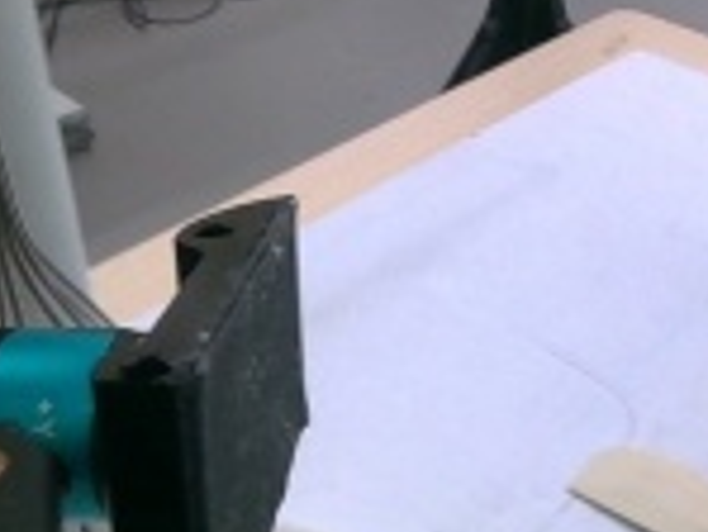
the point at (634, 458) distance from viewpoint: 453 millimetres
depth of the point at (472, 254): 576 millimetres
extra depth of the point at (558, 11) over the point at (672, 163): 956 millimetres
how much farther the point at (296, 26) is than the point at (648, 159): 1631 millimetres
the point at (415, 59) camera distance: 2164 millimetres
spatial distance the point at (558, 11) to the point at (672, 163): 1021 millimetres
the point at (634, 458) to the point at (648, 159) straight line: 263 millimetres
